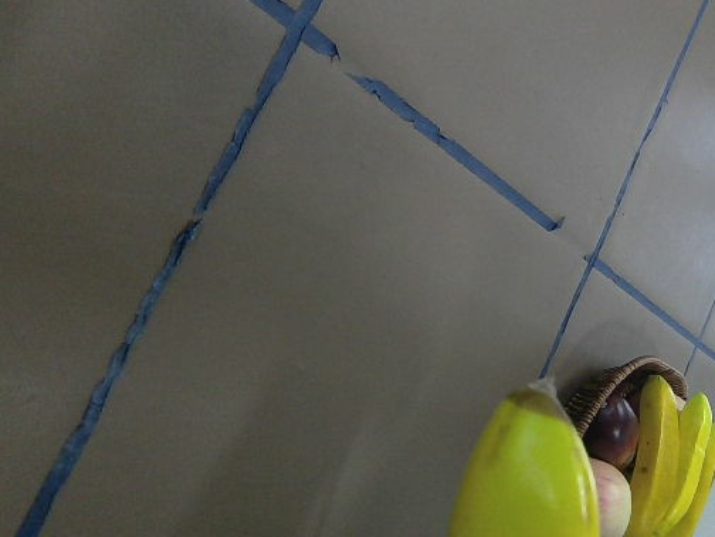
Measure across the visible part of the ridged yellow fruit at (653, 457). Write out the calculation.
Real size ≈ 4.0 cm
Opposite edges: (638, 456), (677, 460)
Size in pixels = √((677 − 638)² + (460 − 456)²) = 39 px
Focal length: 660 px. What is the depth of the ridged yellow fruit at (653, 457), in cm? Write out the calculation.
Depth = focal length × real size ÷ size in pixels = 660 × 4.0 ÷ 39 = 67.7 cm
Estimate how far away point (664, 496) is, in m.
0.655
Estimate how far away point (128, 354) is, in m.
0.304
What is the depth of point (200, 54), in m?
0.294
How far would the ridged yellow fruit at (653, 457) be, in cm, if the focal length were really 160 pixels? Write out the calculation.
Depth = focal length × real size ÷ size in pixels = 160 × 4.0 ÷ 39 = 16.4 cm
